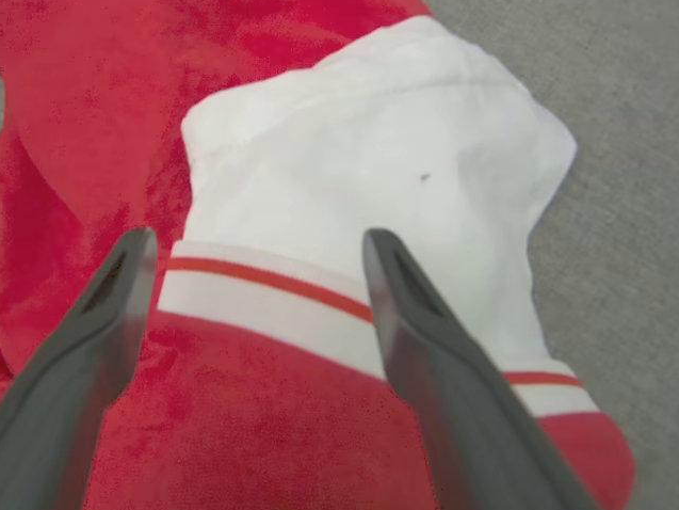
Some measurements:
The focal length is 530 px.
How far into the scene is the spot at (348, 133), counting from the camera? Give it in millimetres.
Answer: 139 mm
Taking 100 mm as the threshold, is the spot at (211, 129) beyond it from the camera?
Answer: yes
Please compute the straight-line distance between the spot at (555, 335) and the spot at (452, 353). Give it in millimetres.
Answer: 119 mm
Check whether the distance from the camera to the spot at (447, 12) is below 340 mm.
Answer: yes
